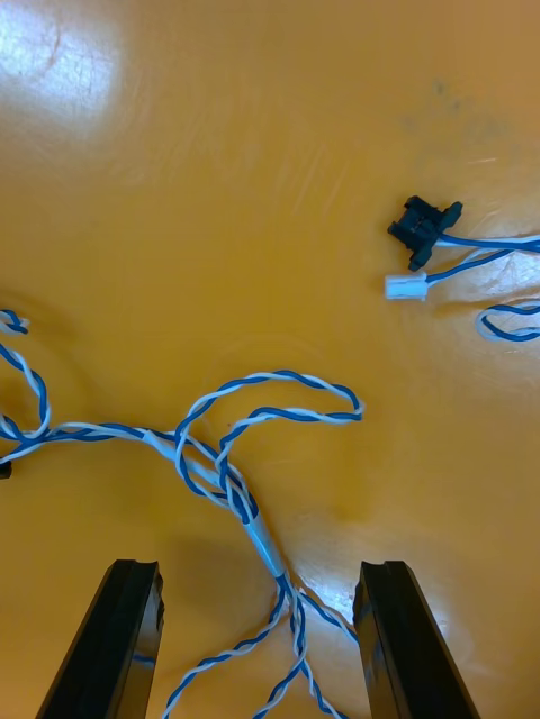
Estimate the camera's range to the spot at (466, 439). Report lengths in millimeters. 107 mm
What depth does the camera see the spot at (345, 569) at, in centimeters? 11.9 cm
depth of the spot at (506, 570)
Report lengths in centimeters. 11.9 cm
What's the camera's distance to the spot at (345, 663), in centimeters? 12.9 cm
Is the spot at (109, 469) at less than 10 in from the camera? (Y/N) Y
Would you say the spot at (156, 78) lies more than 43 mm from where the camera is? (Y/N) Y
